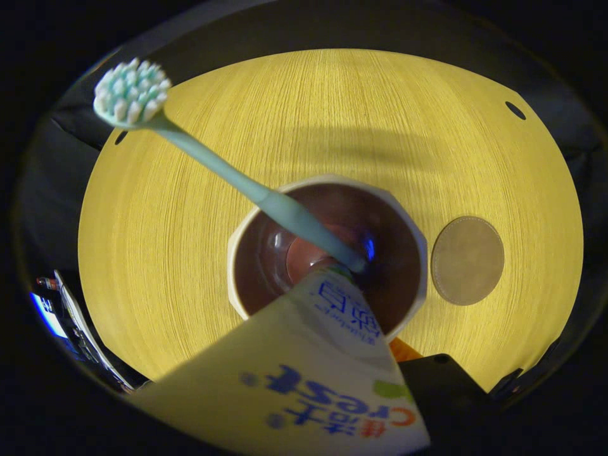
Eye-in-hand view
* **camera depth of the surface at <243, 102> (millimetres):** 283
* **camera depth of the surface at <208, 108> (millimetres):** 290
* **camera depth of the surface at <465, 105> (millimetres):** 247
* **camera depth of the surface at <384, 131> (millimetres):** 256
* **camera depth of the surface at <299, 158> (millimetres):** 262
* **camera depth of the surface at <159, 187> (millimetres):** 280
